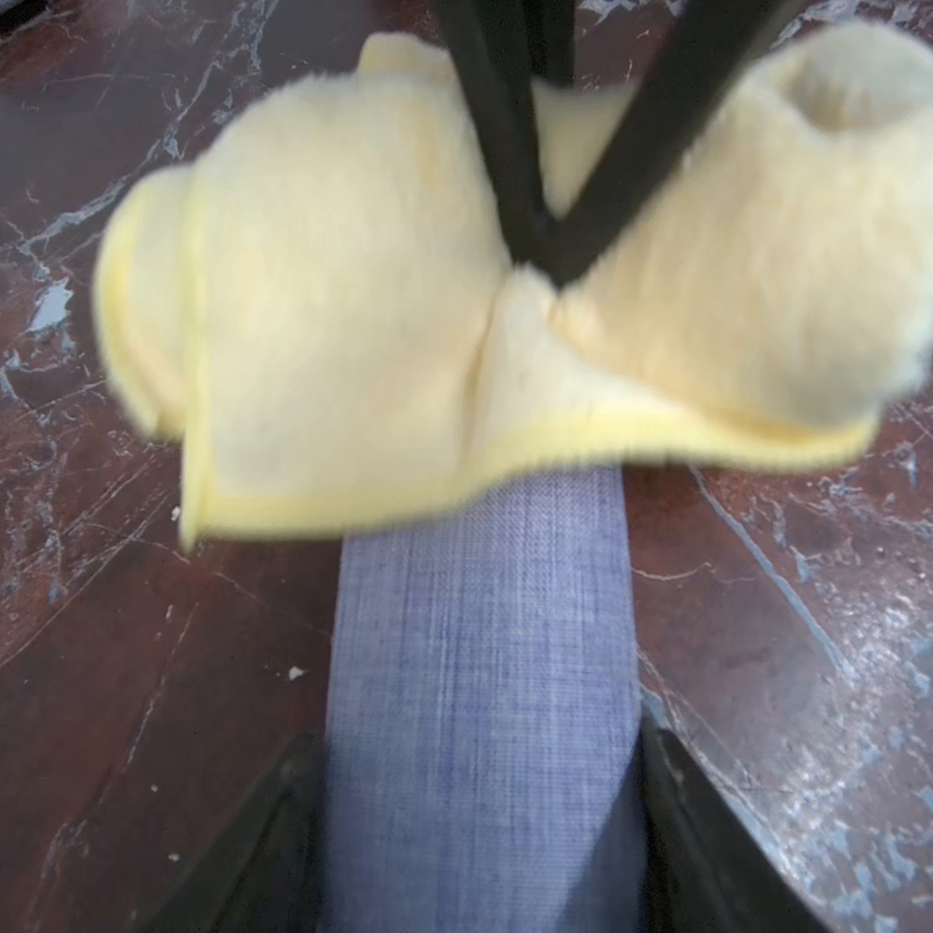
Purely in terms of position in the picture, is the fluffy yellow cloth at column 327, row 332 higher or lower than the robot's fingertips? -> higher
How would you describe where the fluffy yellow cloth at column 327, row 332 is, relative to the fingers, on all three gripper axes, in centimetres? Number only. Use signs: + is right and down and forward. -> (-3.2, -6.2, 4.5)
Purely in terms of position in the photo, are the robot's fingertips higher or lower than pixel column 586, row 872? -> higher
